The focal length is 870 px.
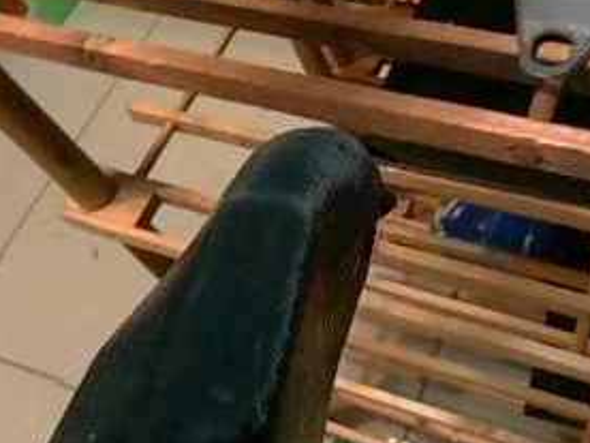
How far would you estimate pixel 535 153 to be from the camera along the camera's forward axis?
23.2 centimetres

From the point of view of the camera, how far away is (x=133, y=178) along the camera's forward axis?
508 mm

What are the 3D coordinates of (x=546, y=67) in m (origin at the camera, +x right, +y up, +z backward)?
(0.071, 0.043, -0.237)

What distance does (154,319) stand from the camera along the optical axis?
6.9 cm

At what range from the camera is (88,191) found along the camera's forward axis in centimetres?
49.6

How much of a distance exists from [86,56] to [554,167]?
0.169 meters

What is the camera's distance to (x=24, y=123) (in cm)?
44.9

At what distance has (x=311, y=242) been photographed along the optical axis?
7.4 centimetres

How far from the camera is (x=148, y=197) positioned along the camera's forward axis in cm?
50.3

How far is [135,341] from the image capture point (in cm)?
6.8

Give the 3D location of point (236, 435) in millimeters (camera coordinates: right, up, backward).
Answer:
(-4, -14, -61)

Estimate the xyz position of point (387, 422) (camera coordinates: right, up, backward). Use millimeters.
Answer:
(86, -181, -816)

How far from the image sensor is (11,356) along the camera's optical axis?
1.013 meters
